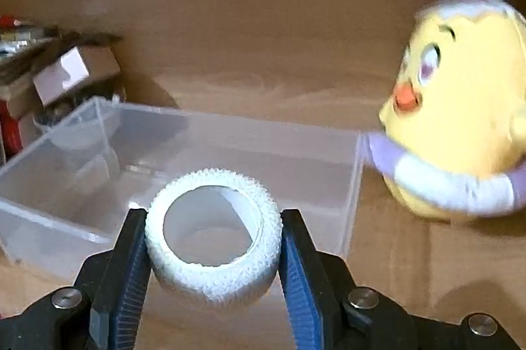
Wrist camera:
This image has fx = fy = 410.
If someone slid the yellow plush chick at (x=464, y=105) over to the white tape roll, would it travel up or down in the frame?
Down
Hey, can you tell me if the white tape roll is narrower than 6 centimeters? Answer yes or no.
Yes
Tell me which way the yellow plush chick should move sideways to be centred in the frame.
Left
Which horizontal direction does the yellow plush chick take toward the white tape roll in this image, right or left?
Left
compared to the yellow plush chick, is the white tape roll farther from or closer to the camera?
Closer
